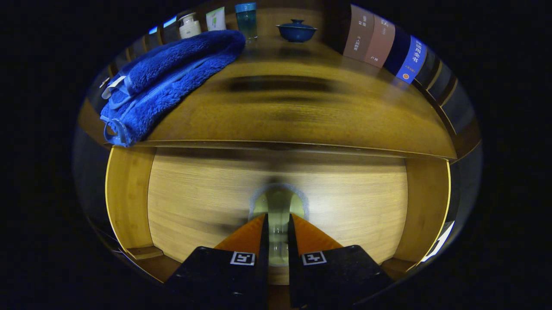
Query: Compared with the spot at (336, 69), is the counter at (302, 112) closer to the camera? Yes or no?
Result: yes
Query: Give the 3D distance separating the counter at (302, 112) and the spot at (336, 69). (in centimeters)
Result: 8.9cm
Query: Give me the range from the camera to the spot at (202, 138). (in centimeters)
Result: 7.8cm
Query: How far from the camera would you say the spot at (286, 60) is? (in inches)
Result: 4.4in
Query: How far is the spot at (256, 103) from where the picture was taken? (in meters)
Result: 0.086m
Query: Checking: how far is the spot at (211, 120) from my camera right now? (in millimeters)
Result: 82mm
